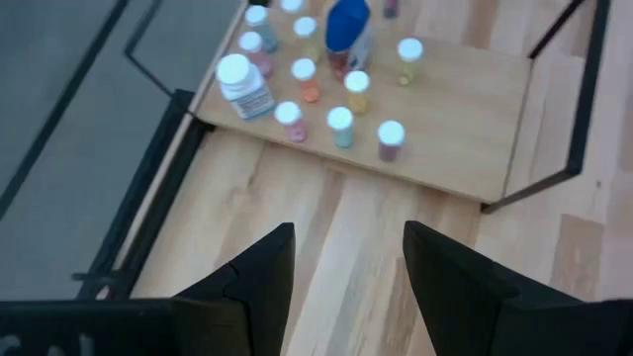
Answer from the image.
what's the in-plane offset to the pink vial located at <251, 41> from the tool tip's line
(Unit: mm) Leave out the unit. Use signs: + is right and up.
[-94, 83]

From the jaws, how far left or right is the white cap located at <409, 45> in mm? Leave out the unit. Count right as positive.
90

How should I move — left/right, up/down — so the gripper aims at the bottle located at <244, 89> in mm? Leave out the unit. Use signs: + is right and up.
[-97, 29]

